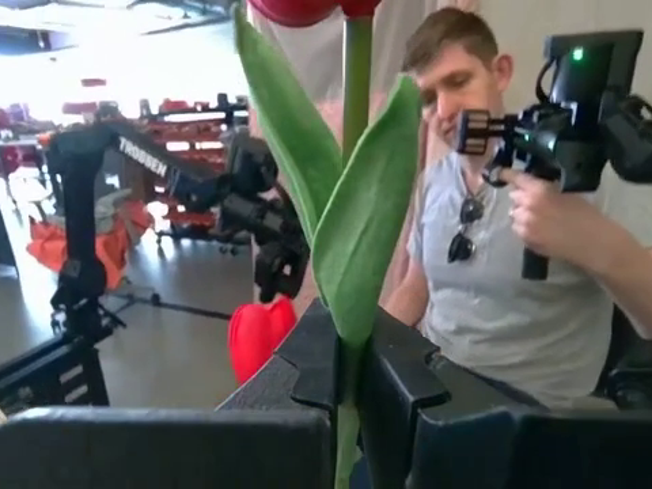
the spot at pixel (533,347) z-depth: 76.9 centimeters
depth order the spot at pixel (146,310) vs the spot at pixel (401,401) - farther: the spot at pixel (146,310)
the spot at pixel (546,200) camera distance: 46.1 centimeters
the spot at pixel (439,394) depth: 6.2 centimeters
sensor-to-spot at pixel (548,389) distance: 78.5 centimeters
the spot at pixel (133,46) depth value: 403.7 centimeters
